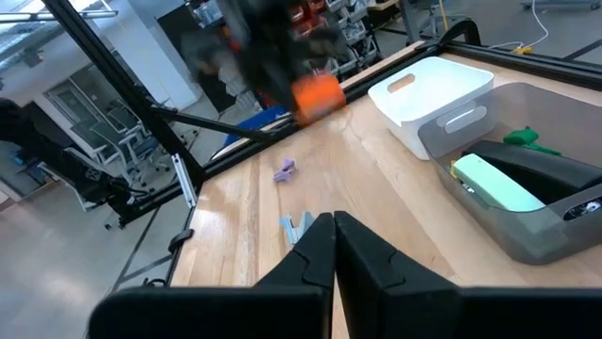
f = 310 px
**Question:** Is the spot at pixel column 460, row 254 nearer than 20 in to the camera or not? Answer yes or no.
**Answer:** yes

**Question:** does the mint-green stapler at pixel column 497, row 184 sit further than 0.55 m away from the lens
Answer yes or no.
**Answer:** no

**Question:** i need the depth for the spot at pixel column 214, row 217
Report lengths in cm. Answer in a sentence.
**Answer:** From where the picture was taken, the spot at pixel column 214, row 217 is about 65.2 cm away.

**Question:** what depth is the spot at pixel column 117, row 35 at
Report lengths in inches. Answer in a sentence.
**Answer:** The spot at pixel column 117, row 35 appears at a camera distance of 179.9 in.

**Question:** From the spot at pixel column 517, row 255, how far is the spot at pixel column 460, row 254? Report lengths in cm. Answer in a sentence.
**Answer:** The Euclidean distance from the spot at pixel column 517, row 255 to the spot at pixel column 460, row 254 measures 5.2 cm.

